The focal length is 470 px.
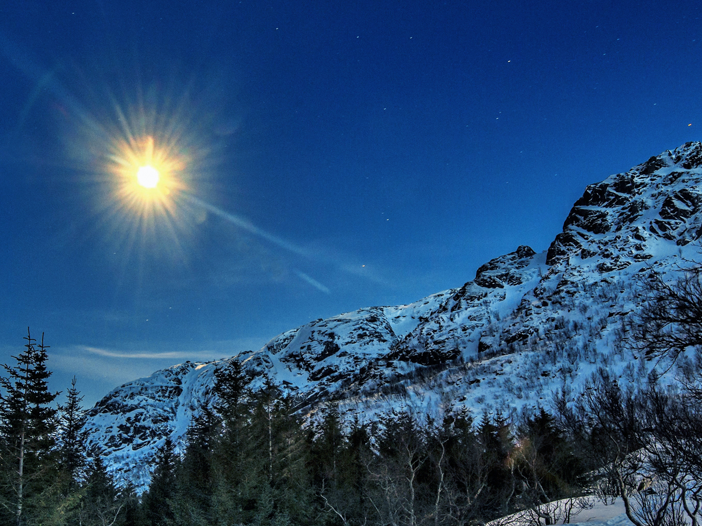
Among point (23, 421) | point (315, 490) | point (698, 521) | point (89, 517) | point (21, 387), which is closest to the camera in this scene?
point (698, 521)

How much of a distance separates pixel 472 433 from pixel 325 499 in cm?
2404

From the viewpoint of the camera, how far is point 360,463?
33098 mm

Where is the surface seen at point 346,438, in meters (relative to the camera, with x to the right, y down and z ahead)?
(-0.50, 16.50, 41.69)

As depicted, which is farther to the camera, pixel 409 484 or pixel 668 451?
pixel 409 484

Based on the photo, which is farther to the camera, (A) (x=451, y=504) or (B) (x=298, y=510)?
(B) (x=298, y=510)

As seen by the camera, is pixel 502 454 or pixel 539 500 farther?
pixel 502 454

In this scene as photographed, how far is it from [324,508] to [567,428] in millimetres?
30276

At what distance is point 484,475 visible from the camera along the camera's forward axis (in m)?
27.3

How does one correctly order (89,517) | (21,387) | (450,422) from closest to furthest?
1. (21,387)
2. (89,517)
3. (450,422)

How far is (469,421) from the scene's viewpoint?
43349 mm

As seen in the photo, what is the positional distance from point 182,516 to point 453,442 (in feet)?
74.0

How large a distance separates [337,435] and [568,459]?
1758 cm

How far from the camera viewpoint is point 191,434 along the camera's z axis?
3835 centimetres

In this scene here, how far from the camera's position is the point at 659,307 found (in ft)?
24.9

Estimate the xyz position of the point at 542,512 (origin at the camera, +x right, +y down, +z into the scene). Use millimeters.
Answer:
(6922, 9174, 16374)

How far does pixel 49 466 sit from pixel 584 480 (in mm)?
29775

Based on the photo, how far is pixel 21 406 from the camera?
1672 centimetres

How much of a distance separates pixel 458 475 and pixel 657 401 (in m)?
17.1

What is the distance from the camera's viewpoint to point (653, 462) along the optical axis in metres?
13.0

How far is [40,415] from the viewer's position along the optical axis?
1711cm

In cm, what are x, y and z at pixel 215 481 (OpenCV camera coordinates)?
(-665, 1073, 2137)

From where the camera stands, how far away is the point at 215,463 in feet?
77.0
